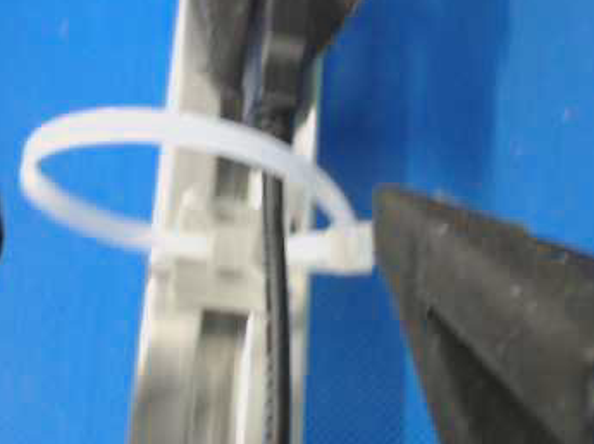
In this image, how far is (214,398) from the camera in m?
0.192

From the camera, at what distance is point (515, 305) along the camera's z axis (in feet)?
0.330

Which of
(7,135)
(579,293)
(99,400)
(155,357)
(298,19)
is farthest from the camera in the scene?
(7,135)

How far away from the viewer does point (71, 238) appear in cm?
22.4

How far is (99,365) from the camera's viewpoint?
21.4 centimetres

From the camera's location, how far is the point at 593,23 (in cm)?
25.9

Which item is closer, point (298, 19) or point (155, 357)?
point (298, 19)

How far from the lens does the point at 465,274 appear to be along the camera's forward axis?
11.4 cm

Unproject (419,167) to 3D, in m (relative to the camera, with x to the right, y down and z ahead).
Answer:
(0.026, -0.012, 0.239)

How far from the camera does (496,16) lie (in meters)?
0.257

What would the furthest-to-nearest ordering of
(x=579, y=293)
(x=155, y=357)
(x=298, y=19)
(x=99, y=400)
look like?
(x=99, y=400) > (x=155, y=357) > (x=298, y=19) > (x=579, y=293)

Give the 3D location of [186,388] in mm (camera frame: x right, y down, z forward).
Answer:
(-19, 28, 189)

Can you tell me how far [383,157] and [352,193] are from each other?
0.037ft

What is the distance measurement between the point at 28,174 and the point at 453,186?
0.332 feet

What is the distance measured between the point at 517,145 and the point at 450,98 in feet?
0.057

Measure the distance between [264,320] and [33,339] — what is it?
51 millimetres

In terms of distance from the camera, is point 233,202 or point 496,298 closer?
point 496,298

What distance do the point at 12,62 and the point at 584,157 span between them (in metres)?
0.125

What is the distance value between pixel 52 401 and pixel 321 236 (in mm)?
63

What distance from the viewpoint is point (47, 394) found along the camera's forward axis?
211 millimetres

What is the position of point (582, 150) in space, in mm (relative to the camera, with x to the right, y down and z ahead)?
(61, -15, 246)

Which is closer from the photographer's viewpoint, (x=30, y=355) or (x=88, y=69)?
(x=30, y=355)

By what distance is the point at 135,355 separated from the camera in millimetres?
216
